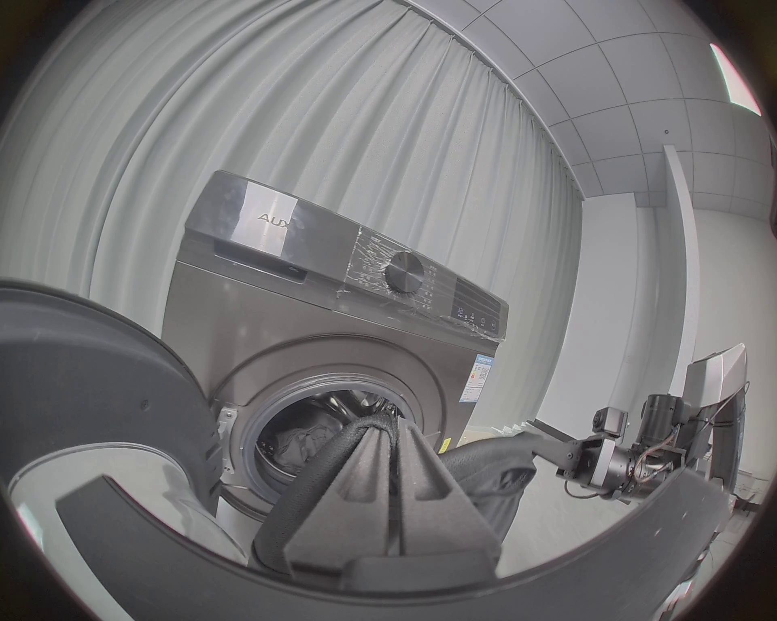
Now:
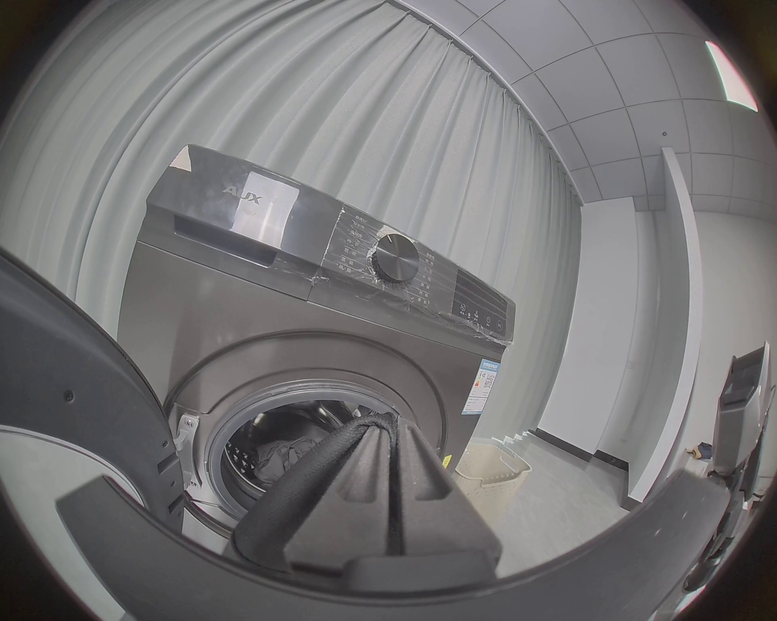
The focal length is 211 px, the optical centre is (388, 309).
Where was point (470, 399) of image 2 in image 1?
[466, 389]
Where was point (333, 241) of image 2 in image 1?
[353, 260]
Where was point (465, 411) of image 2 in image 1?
[462, 399]
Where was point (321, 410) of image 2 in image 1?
[332, 400]
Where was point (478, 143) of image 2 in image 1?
[479, 141]
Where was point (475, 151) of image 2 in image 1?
[476, 150]
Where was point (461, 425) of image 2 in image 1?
[459, 411]
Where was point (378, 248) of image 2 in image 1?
[390, 264]
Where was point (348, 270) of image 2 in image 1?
[366, 285]
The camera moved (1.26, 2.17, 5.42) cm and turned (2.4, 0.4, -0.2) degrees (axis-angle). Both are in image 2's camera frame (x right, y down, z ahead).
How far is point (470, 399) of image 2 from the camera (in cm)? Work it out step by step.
In image 1: (466, 389)
Lens distortion: too large to triangulate
Depth ≈ 36.0 cm
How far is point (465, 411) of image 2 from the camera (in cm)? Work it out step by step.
In image 1: (462, 399)
Lens distortion: too large to triangulate
Depth ≈ 35.9 cm
